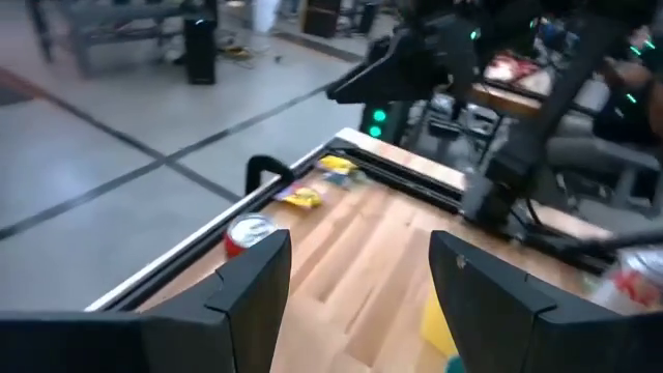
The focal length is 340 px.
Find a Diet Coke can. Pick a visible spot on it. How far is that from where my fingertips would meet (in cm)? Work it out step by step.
Where the fingertips would meet: at (364, 248), depth ≈ 11.0 cm
Diet Coke can: at (252, 227), depth ≈ 37.7 cm
Ahead = object depth − fingertip depth = 37.7 − 11.0 = 26.7 cm
Right of the fingertips ≈ -10.1 cm
Down from the fingertips ≈ 2.4 cm
Total distance = √(ahead² + right² + down²) = √(26.7² + (-10.1)² + 2.4²) = 28.6 cm
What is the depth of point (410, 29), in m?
0.268
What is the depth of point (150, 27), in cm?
350.4
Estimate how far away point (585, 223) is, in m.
0.730
